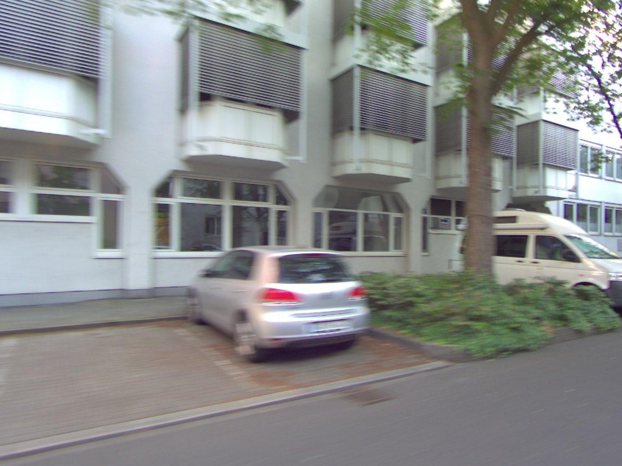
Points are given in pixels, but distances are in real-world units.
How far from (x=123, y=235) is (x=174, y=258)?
4.51 ft

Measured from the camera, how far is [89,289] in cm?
925

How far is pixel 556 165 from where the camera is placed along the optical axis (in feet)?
58.6

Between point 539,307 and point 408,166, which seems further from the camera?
point 408,166

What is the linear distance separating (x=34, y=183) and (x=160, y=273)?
3.34 meters

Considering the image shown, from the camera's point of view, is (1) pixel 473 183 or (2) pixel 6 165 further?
(2) pixel 6 165

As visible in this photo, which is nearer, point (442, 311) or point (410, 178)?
point (442, 311)

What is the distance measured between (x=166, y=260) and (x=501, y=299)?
7616 millimetres

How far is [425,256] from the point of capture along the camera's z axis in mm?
15422

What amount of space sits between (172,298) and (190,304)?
2.20m

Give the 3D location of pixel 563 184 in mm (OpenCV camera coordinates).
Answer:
(10807, -2008, 18111)

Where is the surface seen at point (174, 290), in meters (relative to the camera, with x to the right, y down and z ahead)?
(-3.53, 1.42, 10.32)

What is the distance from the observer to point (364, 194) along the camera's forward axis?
16.0m

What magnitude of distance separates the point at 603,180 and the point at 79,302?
996 inches

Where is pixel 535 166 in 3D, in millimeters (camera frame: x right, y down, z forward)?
(9118, -2597, 17101)

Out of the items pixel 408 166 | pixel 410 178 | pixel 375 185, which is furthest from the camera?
pixel 410 178

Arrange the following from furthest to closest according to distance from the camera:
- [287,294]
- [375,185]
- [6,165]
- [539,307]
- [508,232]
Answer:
[375,185] > [508,232] > [6,165] > [539,307] > [287,294]

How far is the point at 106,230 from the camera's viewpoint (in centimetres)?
1102

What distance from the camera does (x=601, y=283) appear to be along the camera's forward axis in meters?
9.26

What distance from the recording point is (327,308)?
5286mm

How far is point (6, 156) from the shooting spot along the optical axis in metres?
8.47

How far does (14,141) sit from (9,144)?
98 mm

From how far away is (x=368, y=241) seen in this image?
1593 centimetres
